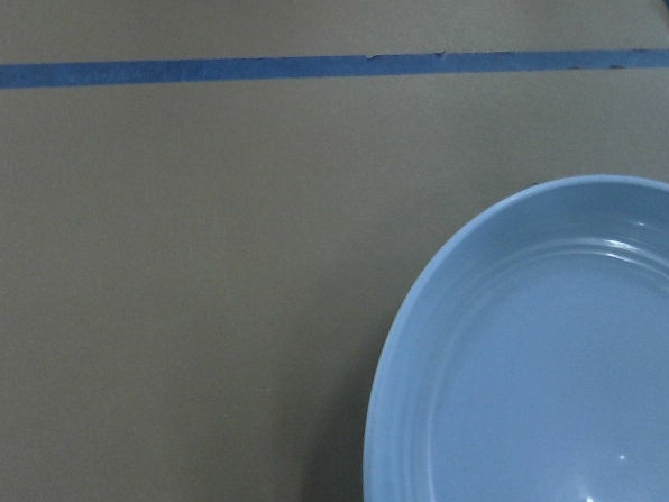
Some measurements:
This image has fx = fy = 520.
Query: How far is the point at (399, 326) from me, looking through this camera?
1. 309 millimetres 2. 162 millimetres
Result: 2
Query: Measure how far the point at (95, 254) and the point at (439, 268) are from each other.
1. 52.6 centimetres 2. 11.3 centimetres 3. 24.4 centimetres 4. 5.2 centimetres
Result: 2
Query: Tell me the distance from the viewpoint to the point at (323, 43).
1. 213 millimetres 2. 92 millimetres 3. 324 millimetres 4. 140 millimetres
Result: 1
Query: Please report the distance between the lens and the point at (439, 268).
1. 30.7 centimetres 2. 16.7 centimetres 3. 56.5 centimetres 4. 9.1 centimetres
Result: 2
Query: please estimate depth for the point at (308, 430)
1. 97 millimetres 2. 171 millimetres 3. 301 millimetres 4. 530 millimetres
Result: 2
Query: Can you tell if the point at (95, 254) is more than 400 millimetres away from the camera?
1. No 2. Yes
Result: 1
